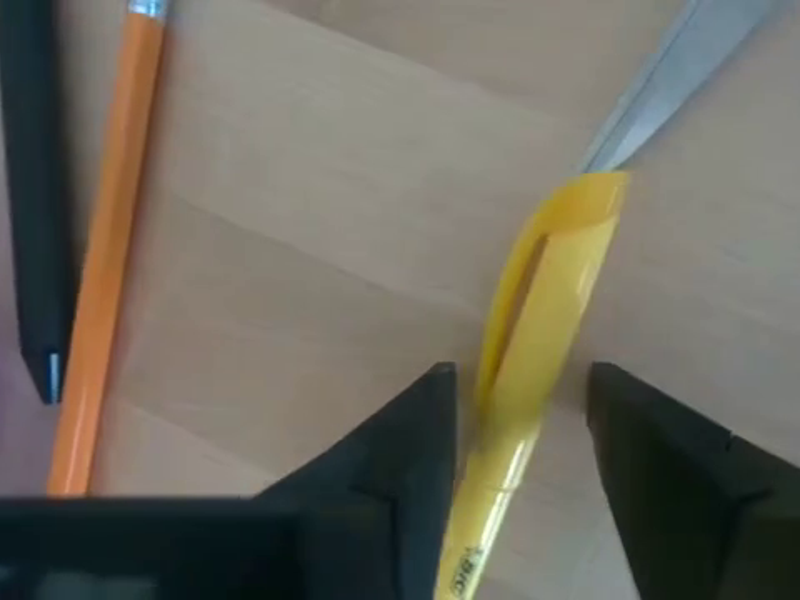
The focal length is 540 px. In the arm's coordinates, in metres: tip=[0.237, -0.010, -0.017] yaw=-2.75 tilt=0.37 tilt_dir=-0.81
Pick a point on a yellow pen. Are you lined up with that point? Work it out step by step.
Yellow pen: at (529, 334)
Spot straight below the gripper: (532, 389)
Offset right in the picture: about 0.001 m
Offset up in the picture: about 0.012 m
Picture right, in the arm's axes = (cos(yaw), sin(yaw)) = (cos(-2.75), sin(-2.75)) = (-0.924, -0.382)
Picture up, in the arm's axes = (-sin(yaw), cos(yaw)) = (0.382, -0.924)
Move = offset right * picture right + offset up * picture up = 0.001 * (-0.924, -0.382) + 0.012 * (0.382, -0.924) = (0.004, -0.011) m
Goal = tip + move = (0.237, -0.010) + (0.004, -0.011) = (0.241, -0.021) m
Length of the move = sqrt(0.004^2 + (-0.011)^2) = 0.012 m
Lined up (within 0.02 m)? 0.012 < 0.02, so yes
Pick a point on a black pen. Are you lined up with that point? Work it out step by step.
Black pen: at (30, 184)
Spot straight below the gripper: (532, 389)
Offset right in the picture: about -0.106 m
Offset up in the picture: about 0.043 m
Picture right, in the arm's axes = (cos(yaw), sin(yaw)) = (cos(-2.75), sin(-2.75)) = (-0.924, -0.382)
Picture up, in the arm's axes = (-sin(yaw), cos(yaw)) = (0.382, -0.924)
Move = offset right * picture right + offset up * picture up = -0.106 * (-0.924, -0.382) + 0.043 * (0.382, -0.924) = (0.114, 0.001) m
Goal = tip + move = (0.237, -0.010) + (0.114, 0.001) = (0.351, -0.009) m
Length of the move = sqrt(0.114^2 + 0.001^2) = 0.114 m
Lined up (within 0.02 m)? 0.114 >= 0.02, so no
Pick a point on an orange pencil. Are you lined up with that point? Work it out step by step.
Orange pencil: at (105, 250)
Spot straight below the gripper: (532, 389)
Offset right in the picture: about -0.089 m
Offset up in the picture: about 0.028 m
Picture right, in the arm's axes = (cos(yaw), sin(yaw)) = (cos(-2.75), sin(-2.75)) = (-0.924, -0.382)
Picture up, in the arm's axes = (-sin(yaw), cos(yaw)) = (0.382, -0.924)
Move = offset right * picture right + offset up * picture up = -0.089 * (-0.924, -0.382) + 0.028 * (0.382, -0.924) = (0.093, 0.008) m
Goal = tip + move = (0.237, -0.010) + (0.093, 0.008) = (0.330, -0.002) m
Length of the move = sqrt(0.093^2 + 0.008^2) = 0.093 m
Lined up (within 0.02 m)? 0.093 >= 0.02, so no
